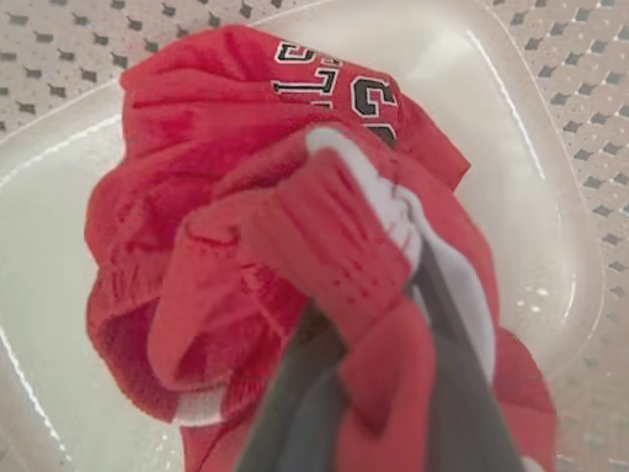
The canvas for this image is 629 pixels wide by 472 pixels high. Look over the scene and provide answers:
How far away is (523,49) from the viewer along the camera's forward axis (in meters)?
0.244

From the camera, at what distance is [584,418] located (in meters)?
0.228

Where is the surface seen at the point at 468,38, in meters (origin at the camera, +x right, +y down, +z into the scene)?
(0.067, -0.086, 0.255)

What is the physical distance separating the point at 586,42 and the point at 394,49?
0.271 feet

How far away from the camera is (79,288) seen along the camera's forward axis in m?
0.276

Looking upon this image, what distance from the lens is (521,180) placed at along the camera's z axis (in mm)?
264

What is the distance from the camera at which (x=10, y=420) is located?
24.8 centimetres

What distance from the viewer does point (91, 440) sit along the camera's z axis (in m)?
0.266

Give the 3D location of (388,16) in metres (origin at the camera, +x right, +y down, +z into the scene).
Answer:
(0.031, -0.093, 0.251)

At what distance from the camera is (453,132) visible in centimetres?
26.3

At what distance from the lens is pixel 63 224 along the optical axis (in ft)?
0.891

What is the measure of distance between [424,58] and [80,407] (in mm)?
208

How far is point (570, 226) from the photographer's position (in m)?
0.261

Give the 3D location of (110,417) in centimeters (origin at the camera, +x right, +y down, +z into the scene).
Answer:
(-8.5, 7.6, 27.0)
